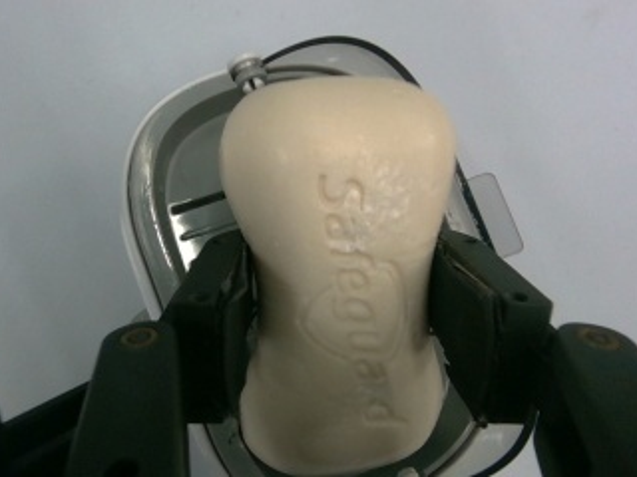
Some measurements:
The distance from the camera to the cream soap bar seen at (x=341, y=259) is 7.8 cm.
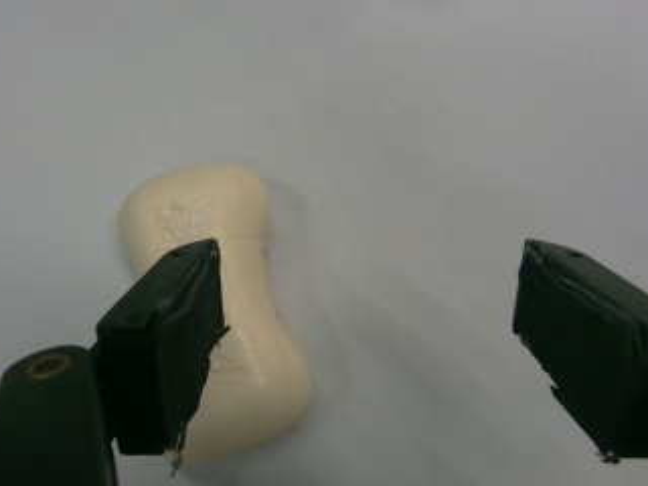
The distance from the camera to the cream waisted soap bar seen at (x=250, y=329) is 13.1 cm.
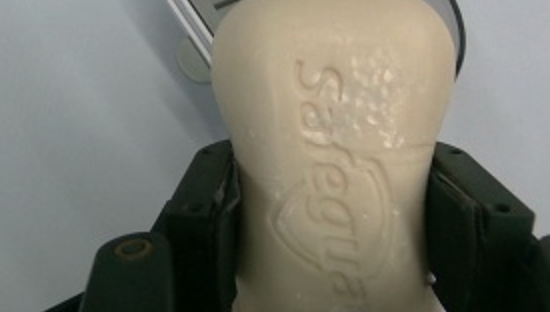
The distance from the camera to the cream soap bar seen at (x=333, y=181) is 7.8 cm.
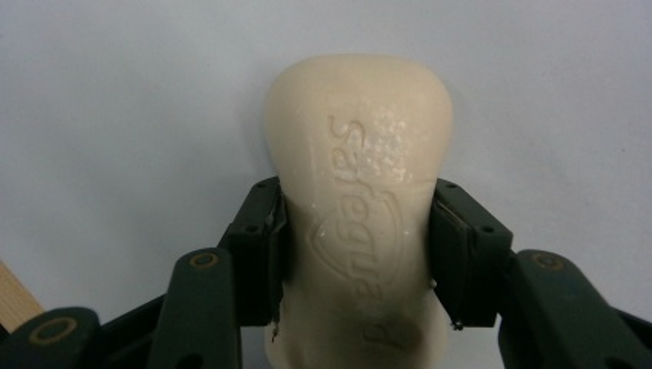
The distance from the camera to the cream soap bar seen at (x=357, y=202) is 7.2 cm.
